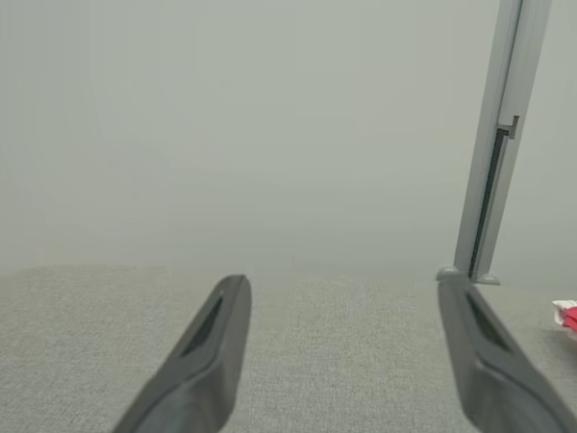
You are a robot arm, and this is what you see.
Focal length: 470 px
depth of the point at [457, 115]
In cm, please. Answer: 70.9
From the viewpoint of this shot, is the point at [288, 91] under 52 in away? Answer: Yes
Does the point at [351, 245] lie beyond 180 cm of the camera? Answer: No
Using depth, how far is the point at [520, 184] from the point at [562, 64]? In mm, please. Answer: 183
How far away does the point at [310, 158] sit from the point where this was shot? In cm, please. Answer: 76.5
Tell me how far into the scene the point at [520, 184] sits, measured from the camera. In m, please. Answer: 0.713
